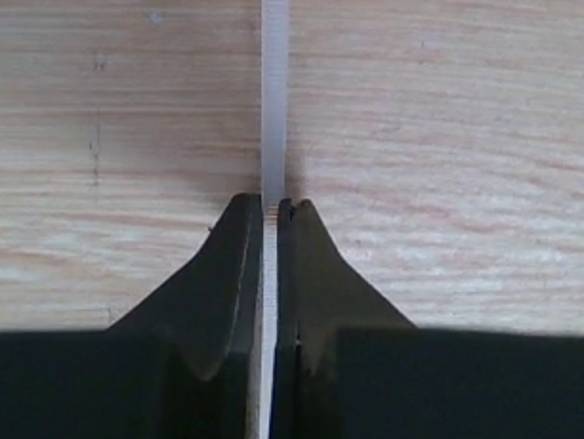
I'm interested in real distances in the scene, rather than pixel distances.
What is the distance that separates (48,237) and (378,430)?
0.13 metres

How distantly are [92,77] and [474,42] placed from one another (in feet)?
0.23

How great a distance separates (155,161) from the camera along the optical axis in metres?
0.15

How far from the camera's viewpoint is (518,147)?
5.98 inches

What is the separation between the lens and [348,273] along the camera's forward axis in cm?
10.2

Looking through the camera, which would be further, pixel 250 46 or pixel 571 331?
pixel 571 331

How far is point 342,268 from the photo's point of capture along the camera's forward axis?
0.341ft

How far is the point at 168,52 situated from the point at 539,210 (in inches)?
3.36

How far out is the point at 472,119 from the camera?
0.15 meters

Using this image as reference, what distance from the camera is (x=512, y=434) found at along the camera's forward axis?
3.3 centimetres

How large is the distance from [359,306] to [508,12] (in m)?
0.07

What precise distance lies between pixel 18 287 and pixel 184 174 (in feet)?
0.15

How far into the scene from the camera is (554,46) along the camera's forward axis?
0.14 m

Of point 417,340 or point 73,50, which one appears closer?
point 417,340

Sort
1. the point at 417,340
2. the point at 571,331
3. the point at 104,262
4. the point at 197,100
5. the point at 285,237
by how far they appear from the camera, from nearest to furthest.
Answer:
the point at 417,340 < the point at 285,237 < the point at 197,100 < the point at 104,262 < the point at 571,331

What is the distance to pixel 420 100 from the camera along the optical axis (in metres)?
0.14

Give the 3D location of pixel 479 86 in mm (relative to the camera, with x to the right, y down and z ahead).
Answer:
(36, -26, 143)

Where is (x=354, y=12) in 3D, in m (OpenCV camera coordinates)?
(0.011, -0.037, 0.132)

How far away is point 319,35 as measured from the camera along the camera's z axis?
0.438ft

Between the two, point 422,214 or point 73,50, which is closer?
point 73,50

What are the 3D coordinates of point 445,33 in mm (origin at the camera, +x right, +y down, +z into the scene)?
(28, -34, 136)

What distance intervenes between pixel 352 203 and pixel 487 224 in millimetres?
31

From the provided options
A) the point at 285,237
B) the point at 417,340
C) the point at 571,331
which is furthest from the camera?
the point at 571,331
